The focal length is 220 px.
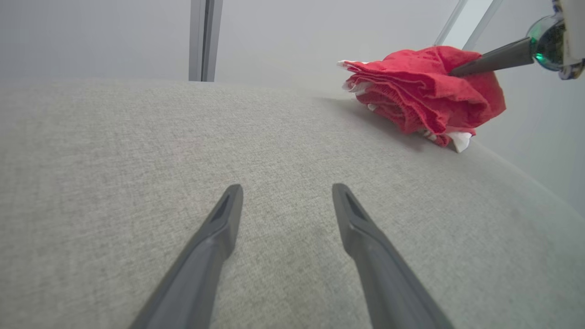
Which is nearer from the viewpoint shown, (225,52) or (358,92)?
(358,92)

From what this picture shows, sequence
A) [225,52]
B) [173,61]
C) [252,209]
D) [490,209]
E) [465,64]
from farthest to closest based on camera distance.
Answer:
1. [225,52]
2. [173,61]
3. [465,64]
4. [490,209]
5. [252,209]

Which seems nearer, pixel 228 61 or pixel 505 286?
pixel 505 286

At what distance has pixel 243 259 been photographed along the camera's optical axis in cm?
9.8

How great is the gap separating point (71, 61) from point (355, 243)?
21.98 inches

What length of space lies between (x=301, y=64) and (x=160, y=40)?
387mm

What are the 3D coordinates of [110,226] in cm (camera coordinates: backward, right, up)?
(-9.1, -7.5, -2.2)

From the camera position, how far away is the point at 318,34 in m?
0.648

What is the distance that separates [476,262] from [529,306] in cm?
3.8

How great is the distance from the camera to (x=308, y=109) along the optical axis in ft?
0.863

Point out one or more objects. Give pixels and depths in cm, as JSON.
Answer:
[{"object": "garment", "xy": [421, 91], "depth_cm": 25.3}]

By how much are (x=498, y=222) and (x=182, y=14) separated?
59.9cm

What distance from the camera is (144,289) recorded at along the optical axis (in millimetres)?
79

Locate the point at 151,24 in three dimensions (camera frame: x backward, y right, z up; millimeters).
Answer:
(-418, -270, 289)

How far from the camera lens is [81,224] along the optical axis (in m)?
0.088

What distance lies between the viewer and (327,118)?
0.841 feet

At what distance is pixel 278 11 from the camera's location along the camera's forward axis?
1.796ft

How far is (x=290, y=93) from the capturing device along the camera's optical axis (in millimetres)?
295
